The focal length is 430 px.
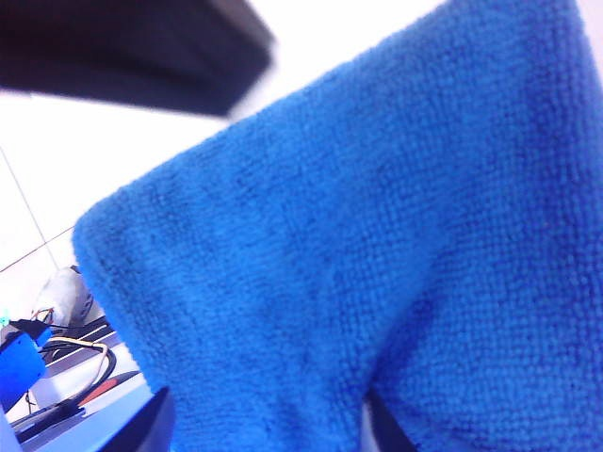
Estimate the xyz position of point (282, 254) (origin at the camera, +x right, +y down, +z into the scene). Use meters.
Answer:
(-0.006, 0.007, 0.104)

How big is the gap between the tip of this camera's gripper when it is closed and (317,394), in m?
0.01

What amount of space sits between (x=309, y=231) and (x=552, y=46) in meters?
0.06

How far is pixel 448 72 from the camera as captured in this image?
0.09 m

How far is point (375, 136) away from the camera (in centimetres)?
9.6

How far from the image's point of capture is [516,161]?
0.09m

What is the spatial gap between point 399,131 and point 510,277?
0.128 feet

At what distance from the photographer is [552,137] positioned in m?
0.09

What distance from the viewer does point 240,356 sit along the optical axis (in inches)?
4.20

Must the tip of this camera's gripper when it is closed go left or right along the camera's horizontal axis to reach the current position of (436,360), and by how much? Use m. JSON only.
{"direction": "right", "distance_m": 0.037}

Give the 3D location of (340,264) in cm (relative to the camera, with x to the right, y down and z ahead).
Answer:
(0.8, 0.9, 9.9)

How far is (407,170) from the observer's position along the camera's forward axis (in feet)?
0.31

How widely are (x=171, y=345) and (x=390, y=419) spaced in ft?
0.19

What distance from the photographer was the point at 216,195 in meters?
0.11

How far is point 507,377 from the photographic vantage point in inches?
3.52

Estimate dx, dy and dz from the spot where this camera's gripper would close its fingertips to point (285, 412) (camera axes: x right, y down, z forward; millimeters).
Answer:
(4, 9, 9)

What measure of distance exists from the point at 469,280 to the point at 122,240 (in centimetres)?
8.6

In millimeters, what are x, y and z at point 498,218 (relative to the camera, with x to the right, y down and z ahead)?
(41, -1, 92)

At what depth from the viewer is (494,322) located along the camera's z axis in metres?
0.09
